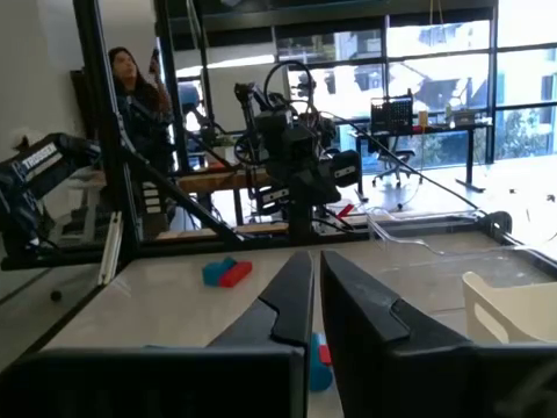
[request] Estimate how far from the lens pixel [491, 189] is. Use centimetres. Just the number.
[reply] 382.5
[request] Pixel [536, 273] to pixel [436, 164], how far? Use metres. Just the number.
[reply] 4.055
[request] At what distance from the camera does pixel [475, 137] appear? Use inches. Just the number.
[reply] 168.1
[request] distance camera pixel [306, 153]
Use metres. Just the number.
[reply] 0.608
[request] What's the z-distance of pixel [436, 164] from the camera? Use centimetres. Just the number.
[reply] 428.9
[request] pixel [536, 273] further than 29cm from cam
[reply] yes
